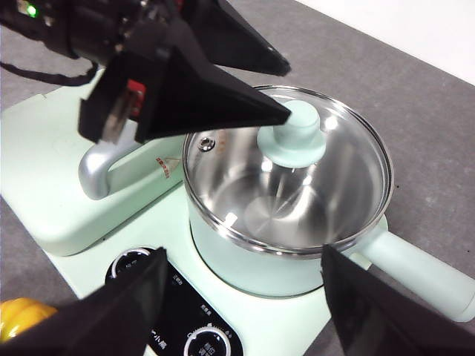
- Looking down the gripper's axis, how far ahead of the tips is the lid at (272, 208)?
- Moving straight along its axis, the tool tip reaches the level of the lid at (272, 208) after 181 mm.
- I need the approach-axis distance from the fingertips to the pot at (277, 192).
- The remaining forward travel before the fingers are even with the pot at (277, 192) is 182 mm.
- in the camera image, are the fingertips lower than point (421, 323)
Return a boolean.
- False.
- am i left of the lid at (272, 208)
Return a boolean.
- True
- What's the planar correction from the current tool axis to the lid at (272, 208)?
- In the gripper's own frame, pointing the fingers straight at the lid at (272, 208) calls for a shift of 27 mm right and 70 mm down.
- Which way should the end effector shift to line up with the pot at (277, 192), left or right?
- Relative to the end effector, the pot at (277, 192) falls on the right.
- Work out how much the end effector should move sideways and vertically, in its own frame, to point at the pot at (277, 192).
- In gripper coordinates, pointing the fingers straight at the pot at (277, 192) calls for a shift of 32 mm right and 55 mm down.
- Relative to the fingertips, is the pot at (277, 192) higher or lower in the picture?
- The pot at (277, 192) is higher in the picture.
